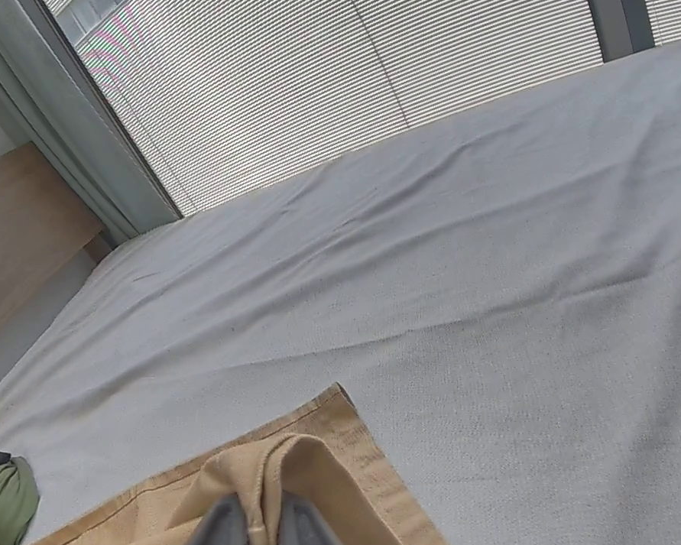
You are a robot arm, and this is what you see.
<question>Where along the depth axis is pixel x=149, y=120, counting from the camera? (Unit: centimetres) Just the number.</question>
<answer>108.0</answer>
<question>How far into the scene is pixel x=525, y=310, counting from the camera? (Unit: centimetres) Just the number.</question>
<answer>33.5</answer>
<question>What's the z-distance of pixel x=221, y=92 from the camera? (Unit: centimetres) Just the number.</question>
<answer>103.3</answer>
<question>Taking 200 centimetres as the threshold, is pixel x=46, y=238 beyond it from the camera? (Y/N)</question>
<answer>N.</answer>
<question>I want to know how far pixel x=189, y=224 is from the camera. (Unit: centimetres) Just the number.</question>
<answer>105.4</answer>
